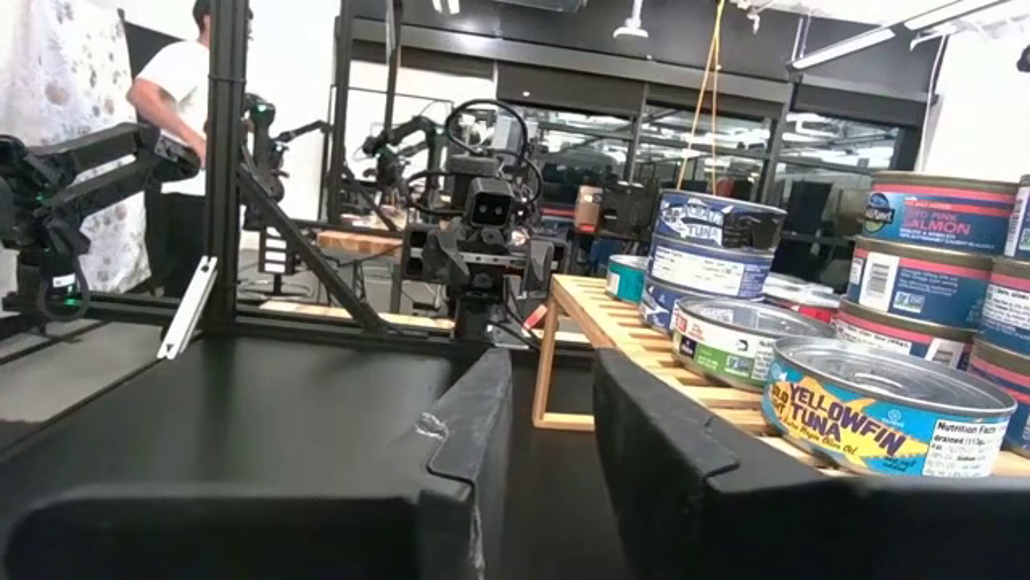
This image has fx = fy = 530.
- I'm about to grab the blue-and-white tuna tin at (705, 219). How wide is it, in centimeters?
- The blue-and-white tuna tin at (705, 219): about 3.1 centimeters.
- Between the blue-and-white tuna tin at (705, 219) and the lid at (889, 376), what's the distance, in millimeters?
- I'd say 162 millimeters.
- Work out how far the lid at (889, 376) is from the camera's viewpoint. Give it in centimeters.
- About 21.6 centimeters.
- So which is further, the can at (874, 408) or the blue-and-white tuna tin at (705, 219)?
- The farther one is the blue-and-white tuna tin.
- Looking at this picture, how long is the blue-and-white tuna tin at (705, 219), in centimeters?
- Best guess, 8.4 centimeters.
